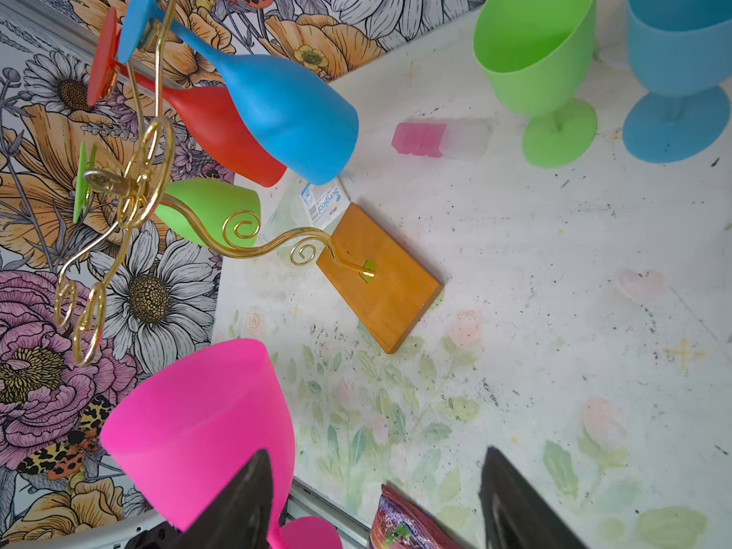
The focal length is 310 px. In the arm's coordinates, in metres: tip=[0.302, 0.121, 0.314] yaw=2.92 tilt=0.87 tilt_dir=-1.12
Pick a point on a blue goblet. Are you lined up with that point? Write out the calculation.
Blue goblet: at (697, 56)
Going straight down, the gripper lands at: (544, 379)
Error right in the picture ≈ 0.119 m
Error up in the picture ≈ 0.194 m
Picture right, in the arm's axes = (cos(yaw), sin(yaw)) = (cos(2.92), sin(2.92)) = (-0.976, 0.220)
Picture up, in the arm's axes = (-sin(yaw), cos(yaw)) = (-0.220, -0.976)
Move = error right * picture right + error up * picture up = 0.119 * (-0.976, 0.220) + 0.194 * (-0.220, -0.976) = (-0.159, -0.163) m
Target = tip + move = (0.302, 0.121) + (-0.159, -0.163) = (0.143, -0.042) m
Distance to move = sqrt((-0.159)^2 + (-0.163)^2) = 0.228 m
Lined up (within 0.02 m)? 0.228 >= 0.02, so no
